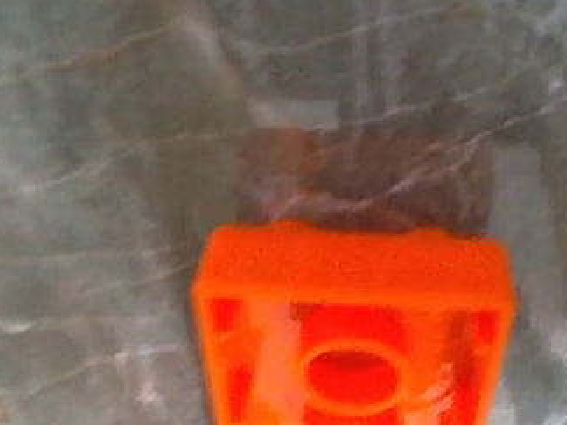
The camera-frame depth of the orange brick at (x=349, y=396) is 8.0 cm.
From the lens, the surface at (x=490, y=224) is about 7.6 cm away.
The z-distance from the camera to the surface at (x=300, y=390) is 9.3 cm.
